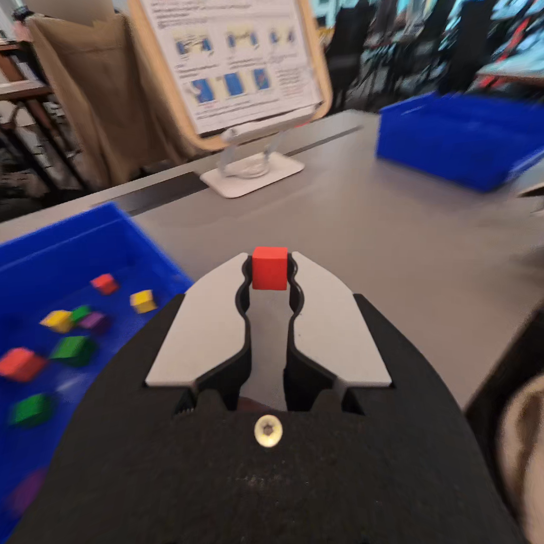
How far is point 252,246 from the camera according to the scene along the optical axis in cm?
39.1

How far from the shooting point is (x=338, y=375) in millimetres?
64

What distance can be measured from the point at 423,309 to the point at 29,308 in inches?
20.47

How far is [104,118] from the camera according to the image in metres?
1.322

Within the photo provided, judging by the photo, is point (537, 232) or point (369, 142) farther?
point (369, 142)

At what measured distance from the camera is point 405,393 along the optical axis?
0.196 feet

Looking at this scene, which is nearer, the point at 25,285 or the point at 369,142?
the point at 25,285

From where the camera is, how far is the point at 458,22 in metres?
1.595

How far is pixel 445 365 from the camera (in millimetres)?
240

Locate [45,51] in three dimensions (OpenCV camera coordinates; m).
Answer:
(-1.041, -1.016, 1.050)

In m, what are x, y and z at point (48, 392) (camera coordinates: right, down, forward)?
(-0.240, 0.130, 0.245)

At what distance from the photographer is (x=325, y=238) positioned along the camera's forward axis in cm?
39.2

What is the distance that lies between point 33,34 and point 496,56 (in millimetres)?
6040

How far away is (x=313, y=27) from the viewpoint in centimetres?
45.2

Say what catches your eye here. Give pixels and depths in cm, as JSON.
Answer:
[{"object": "red cube", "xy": [269, 272], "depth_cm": 13.2}]

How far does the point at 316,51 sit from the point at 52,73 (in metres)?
1.387

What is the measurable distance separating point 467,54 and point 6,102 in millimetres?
3541

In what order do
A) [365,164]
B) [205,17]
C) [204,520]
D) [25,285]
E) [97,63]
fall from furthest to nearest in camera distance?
[97,63]
[365,164]
[205,17]
[25,285]
[204,520]
